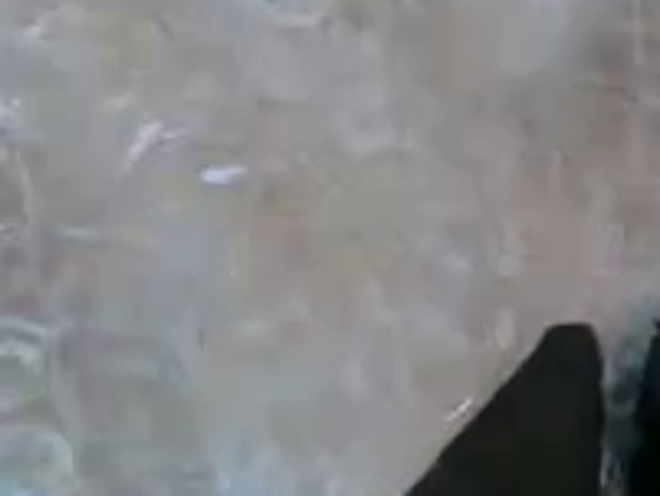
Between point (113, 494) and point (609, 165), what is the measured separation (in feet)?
0.31

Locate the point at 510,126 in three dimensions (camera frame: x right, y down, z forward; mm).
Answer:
(28, -19, 162)

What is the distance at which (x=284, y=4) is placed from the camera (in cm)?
17.1

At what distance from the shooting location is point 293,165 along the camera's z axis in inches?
6.77

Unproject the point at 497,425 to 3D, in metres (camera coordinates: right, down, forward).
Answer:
(0.012, 0.013, 0.078)

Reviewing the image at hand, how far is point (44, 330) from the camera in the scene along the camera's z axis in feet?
0.60

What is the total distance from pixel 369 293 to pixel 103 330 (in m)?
0.04

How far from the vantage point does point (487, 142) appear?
0.16 meters

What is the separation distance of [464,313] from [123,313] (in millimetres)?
55

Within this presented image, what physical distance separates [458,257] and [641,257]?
2.9cm

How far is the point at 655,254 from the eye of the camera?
15.7 centimetres

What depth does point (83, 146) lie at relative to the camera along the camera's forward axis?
0.593ft

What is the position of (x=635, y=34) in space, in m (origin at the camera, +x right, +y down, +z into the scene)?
(0.046, -0.032, 0.154)

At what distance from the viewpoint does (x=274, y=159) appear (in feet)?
0.57

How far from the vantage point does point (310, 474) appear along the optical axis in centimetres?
17.3

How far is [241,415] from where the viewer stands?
6.92 inches
